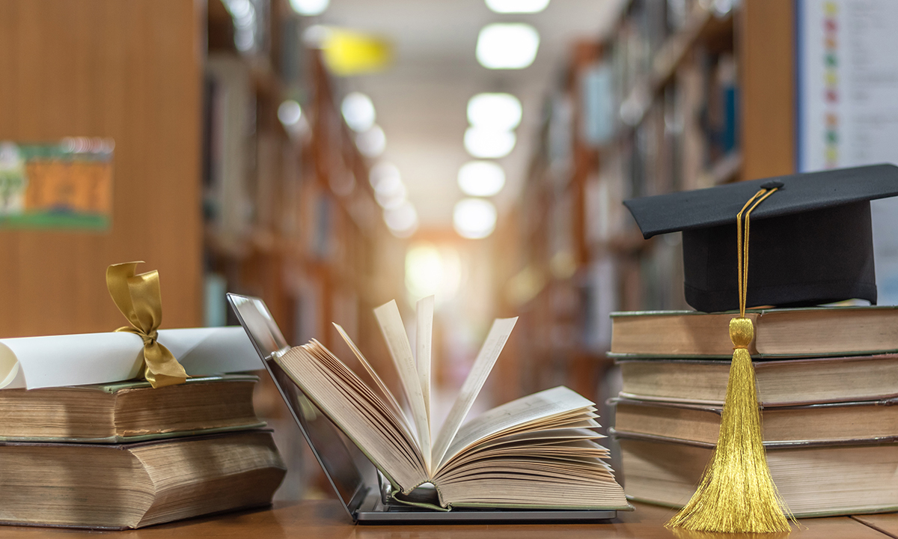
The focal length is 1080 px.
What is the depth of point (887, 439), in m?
0.895
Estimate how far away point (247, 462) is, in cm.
94.2
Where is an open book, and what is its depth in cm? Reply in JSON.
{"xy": [456, 450], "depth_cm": 86.8}
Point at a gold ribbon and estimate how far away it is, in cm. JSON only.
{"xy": [144, 320], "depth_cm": 89.2}
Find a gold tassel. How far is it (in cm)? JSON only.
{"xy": [738, 437], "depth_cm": 84.6}
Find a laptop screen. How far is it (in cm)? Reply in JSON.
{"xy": [301, 407], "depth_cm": 93.1}
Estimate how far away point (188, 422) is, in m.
0.912
